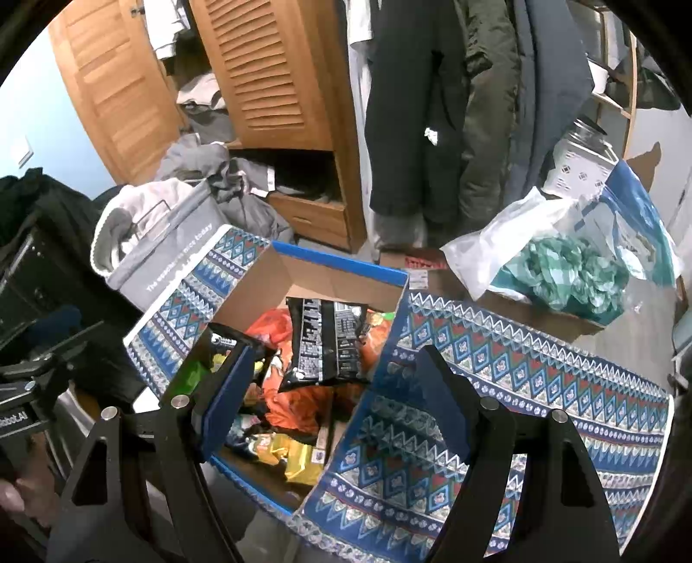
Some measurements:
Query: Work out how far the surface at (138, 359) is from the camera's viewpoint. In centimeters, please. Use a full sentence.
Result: From where the picture was taken, the surface at (138, 359) is about 42.7 centimeters away.
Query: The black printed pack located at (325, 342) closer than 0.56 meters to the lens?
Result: yep
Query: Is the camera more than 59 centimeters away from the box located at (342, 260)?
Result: nope
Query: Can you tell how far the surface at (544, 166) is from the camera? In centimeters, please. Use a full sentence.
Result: The estimated depth of the surface at (544, 166) from the camera is 41.1 centimeters.
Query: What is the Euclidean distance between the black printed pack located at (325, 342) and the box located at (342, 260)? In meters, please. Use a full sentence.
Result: distance from the black printed pack located at (325, 342) to the box located at (342, 260) is roughly 0.138 meters
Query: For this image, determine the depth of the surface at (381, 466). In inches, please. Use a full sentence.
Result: From where the picture was taken, the surface at (381, 466) is about 10.4 inches away.
